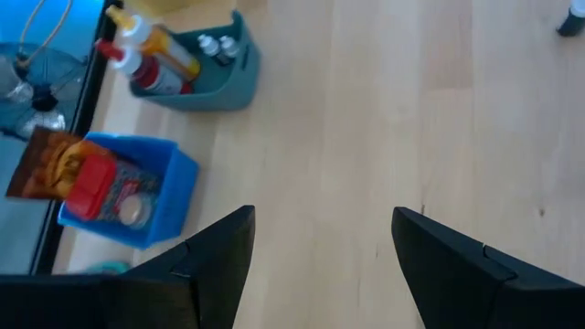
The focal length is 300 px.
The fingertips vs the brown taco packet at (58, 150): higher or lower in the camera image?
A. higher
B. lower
B

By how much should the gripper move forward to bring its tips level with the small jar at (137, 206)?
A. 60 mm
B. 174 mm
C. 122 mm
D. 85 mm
B

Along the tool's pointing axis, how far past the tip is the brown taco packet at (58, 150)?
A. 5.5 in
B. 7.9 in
B

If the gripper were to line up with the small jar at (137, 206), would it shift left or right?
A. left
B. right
A

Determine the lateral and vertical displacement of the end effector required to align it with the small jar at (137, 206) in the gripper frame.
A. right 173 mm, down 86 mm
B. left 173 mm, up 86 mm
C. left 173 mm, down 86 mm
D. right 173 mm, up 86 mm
C

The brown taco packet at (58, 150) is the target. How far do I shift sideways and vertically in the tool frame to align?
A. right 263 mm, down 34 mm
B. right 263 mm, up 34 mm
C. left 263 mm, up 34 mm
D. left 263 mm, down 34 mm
D

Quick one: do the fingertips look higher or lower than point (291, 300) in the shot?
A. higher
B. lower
A

